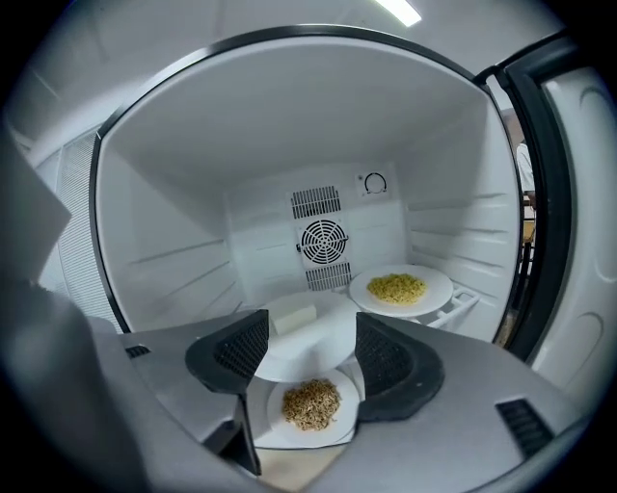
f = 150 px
Depth to point (340, 214), please.
Around 0.259 m.
Find the depth of point (359, 308).
Around 0.170 m.
Checking: how far is point (199, 149) from my camera right now?
Around 0.111 m.
Could you work out the distance between the pale block near (294, 319) and point (362, 229)?
Around 0.196 m.
